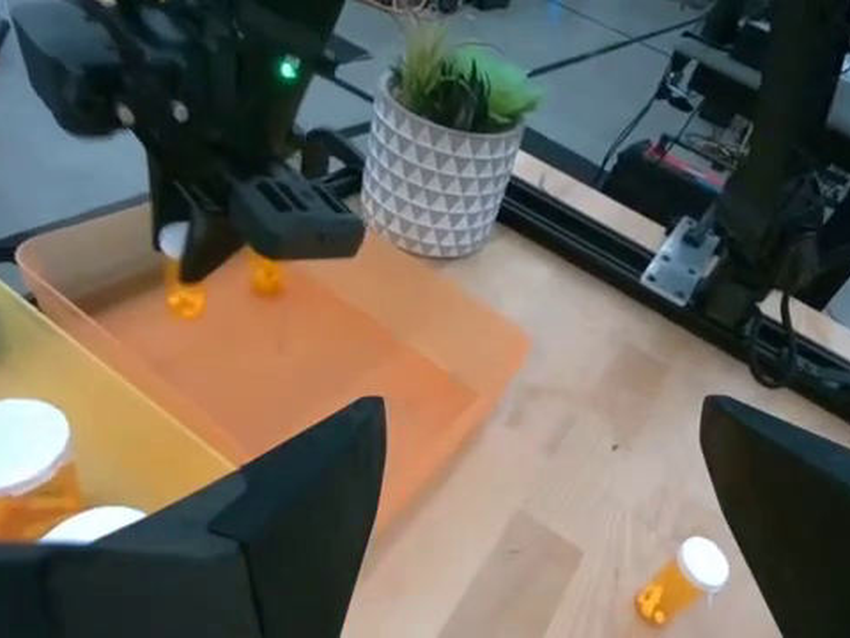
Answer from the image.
Q1. What's the remaining forward stroke to the bottle at (689, 578), in cm? Format: JSON
A1. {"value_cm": 14}

Q2. What's the remaining forward stroke to the green plant, in cm? Format: JSON
A2. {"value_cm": 38}

Q3. What's the remaining forward stroke to the round white cap at (0, 449), in cm? Format: JSON
A3. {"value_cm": 10}

Q4. aligned with the green plant within 4 centimetres? Format: JSON
A4. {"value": false}

Q5. How far is the bottle at (689, 578) displaced sideways from the gripper fingers, in cm? Format: JSON Use signs: + is right.
A5. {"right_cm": 9}

Q6. how much left or right till im lined up with the round white cap at (0, 449)
(Unit: cm) Format: JSON Use signs: + is right.
A6. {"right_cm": -21}

Q7. vertical gripper-frame offset to the round white cap at (0, 449), in cm? Format: JSON Use signs: + is down.
A7. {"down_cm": 7}

